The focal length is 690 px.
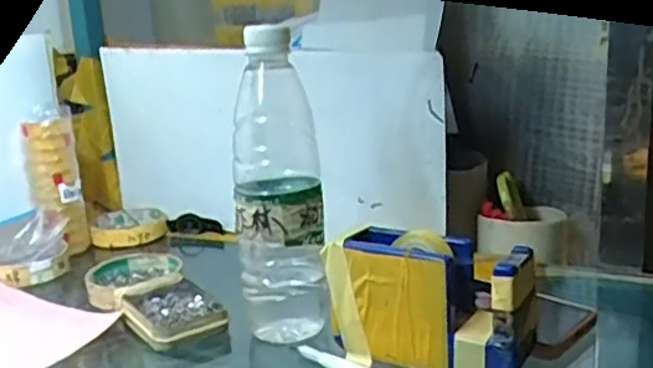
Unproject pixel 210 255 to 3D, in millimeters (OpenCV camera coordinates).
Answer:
(-134, 83, 801)

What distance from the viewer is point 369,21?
90.2 centimetres

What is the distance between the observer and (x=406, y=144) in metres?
0.652

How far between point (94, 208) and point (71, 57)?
0.189 metres

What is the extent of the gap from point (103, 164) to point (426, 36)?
431mm

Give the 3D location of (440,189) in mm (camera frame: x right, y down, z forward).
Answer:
(107, 5, 654)

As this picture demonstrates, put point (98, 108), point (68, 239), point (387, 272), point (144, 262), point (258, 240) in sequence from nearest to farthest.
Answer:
1. point (387, 272)
2. point (258, 240)
3. point (144, 262)
4. point (68, 239)
5. point (98, 108)

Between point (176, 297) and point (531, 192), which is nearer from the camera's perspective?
point (176, 297)

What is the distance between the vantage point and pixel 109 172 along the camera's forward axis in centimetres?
86.4

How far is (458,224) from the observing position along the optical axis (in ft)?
2.372

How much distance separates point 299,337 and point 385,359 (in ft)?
0.292

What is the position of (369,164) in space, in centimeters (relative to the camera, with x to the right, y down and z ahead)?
(4.2, -1.9, 68.5)

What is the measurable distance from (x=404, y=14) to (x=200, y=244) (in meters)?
0.356

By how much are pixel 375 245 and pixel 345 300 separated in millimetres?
47

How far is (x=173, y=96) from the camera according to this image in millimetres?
788

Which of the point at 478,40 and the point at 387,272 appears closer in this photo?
the point at 387,272

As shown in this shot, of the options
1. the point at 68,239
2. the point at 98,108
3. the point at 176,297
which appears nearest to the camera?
the point at 176,297

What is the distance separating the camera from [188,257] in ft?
2.673

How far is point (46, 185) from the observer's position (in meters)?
0.754

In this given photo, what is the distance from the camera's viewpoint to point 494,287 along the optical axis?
1.367 ft

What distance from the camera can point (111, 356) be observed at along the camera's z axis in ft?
2.719

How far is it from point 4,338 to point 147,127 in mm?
339
